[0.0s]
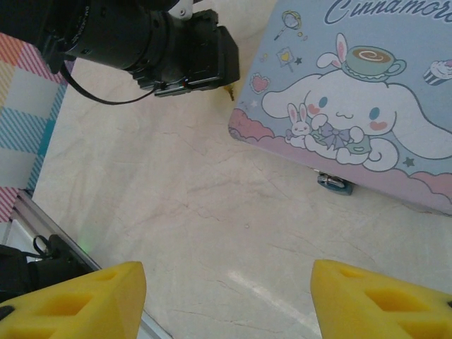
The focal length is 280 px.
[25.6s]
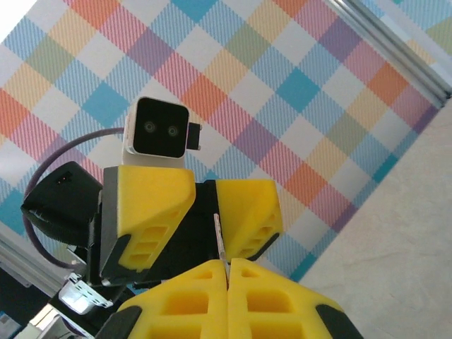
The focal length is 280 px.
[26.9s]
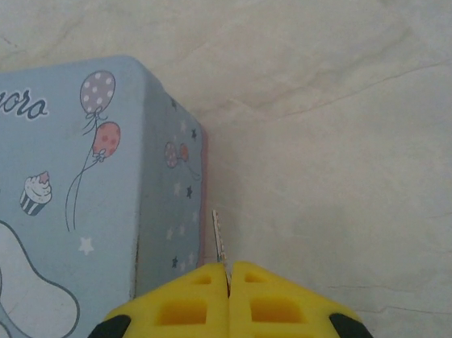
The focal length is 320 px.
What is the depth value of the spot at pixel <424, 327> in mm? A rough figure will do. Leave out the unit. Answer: 140
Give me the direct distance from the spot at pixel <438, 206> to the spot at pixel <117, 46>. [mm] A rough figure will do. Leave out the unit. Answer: 211
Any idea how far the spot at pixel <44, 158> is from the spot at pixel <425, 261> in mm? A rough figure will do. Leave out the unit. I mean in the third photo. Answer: 168
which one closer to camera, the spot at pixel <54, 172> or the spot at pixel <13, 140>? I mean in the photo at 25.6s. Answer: spot at pixel <54, 172>
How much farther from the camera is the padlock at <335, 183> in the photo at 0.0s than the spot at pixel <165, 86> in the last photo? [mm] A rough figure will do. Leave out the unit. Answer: 32
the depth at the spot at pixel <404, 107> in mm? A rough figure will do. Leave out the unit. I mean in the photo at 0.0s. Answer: 167
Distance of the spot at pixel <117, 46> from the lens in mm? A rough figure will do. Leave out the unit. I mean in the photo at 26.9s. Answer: 214
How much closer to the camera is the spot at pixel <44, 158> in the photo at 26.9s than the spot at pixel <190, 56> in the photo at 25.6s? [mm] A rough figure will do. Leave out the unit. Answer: 585
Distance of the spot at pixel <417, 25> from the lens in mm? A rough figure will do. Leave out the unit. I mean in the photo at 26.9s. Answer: 163
